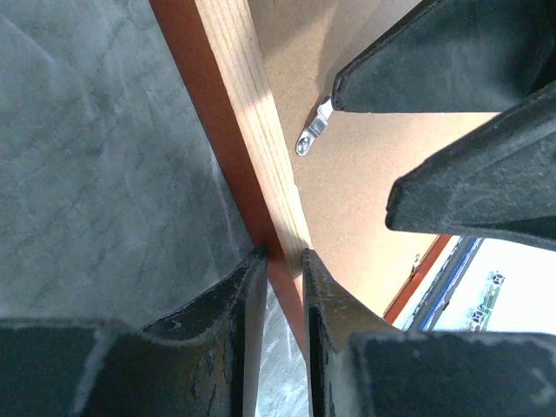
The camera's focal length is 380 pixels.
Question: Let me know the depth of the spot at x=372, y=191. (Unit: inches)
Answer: 8.0 inches

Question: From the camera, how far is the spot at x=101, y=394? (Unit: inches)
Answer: 1.3 inches

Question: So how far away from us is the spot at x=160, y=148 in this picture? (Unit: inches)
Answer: 4.2 inches

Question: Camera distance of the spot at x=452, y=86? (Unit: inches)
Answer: 5.0 inches

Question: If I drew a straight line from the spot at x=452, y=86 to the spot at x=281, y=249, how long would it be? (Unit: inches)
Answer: 3.3 inches

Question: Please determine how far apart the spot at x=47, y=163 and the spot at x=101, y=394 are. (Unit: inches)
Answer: 2.8 inches

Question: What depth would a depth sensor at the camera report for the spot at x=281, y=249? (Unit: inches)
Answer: 5.5 inches

